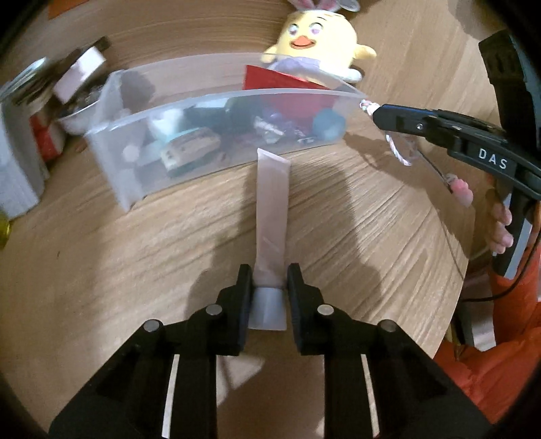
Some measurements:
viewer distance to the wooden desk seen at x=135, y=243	13 cm.
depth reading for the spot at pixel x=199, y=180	17 cm.
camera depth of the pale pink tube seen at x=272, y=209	16 cm.
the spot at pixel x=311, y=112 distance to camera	17 cm.
